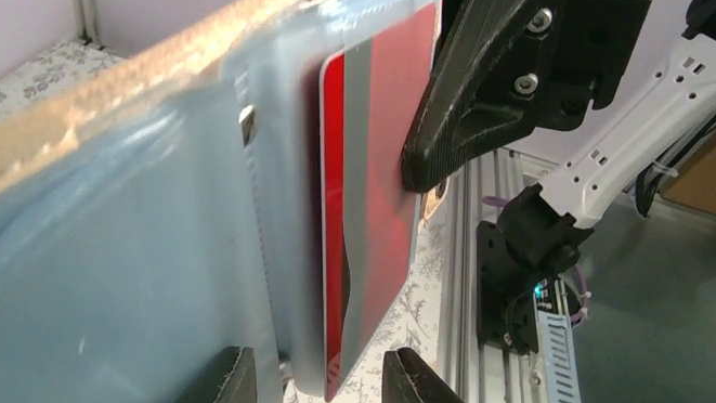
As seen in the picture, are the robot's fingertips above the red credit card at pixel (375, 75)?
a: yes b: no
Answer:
b: no
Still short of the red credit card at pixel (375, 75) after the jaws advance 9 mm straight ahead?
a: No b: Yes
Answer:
b: Yes
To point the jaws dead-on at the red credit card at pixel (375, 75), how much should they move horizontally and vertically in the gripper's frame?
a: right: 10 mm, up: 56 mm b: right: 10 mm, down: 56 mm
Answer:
a: right: 10 mm, up: 56 mm
